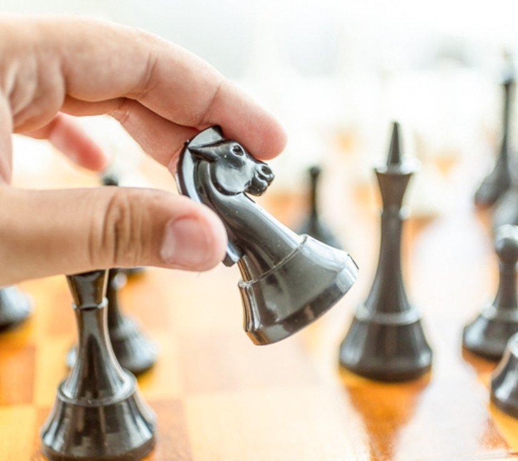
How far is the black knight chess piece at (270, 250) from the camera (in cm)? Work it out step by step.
Opposite edges: (182, 148), (329, 309)
Physical span ≈ 5.0 cm
Span in pixels = √((329 − 182)² + (309 − 148)²) = 218 px
Focal length ≈ 1180 px
Depth = focal length × physical span ÷ span in pixels = 1180 × 5.0 ÷ 218 = 27.1 cm
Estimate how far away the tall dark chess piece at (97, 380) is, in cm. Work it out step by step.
Opposite edges: (100, 270), (100, 460)
Physical span ≈ 4.9 cm
Span in pixels = 460 − 270 = 190 px
Depth = focal length × physical span ÷ span in pixels = 1180 × 4.9 ÷ 190 = 30.4 cm
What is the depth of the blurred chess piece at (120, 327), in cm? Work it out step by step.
Opposite edges: (112, 269), (138, 375)
Physical span ≈ 3.2 cm
Span in pixels = √((138 − 112)² + (375 − 269)²) = 109 px
Depth = focal length × physical span ÷ span in pixels = 1180 × 3.2 ÷ 109 = 34.6 cm
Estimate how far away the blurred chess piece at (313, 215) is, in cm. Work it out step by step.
Opposite edges: (313, 165), (335, 248)
Physical span ≈ 3.1 cm
Span in pixels = √((335 − 313)² + (248 − 165)²) = 86 px
Depth = focal length × physical span ÷ span in pixels = 1180 × 3.1 ÷ 86 = 42.5 cm
